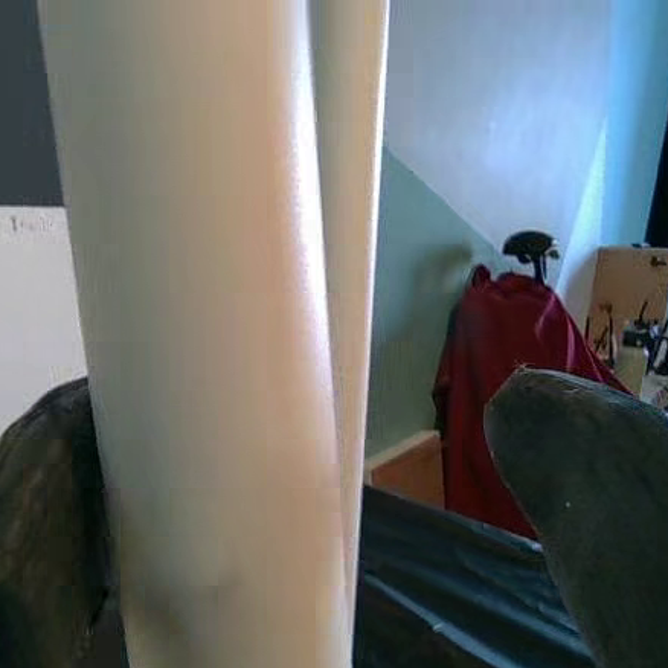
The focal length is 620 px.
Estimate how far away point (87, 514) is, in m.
0.077
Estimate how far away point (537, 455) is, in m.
0.087
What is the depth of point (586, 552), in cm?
7.4
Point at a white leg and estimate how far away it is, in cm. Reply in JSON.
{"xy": [183, 99], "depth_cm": 6.0}
